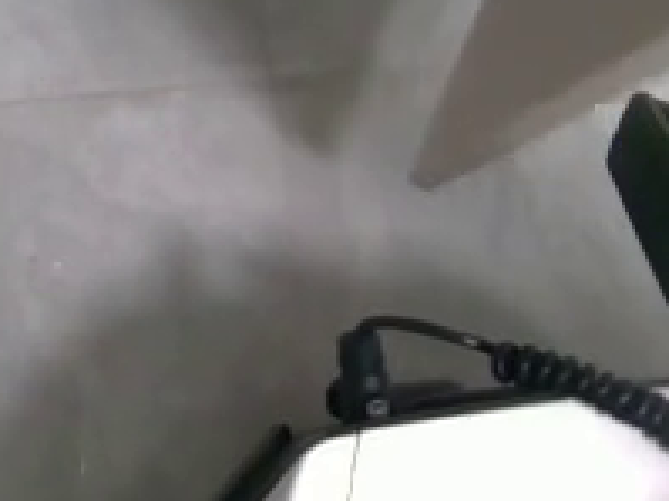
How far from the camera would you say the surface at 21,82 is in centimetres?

79.8

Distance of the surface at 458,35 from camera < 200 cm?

Yes.

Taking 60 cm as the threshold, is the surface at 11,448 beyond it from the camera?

Yes.

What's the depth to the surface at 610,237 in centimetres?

89.0

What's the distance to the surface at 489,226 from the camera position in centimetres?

87.2

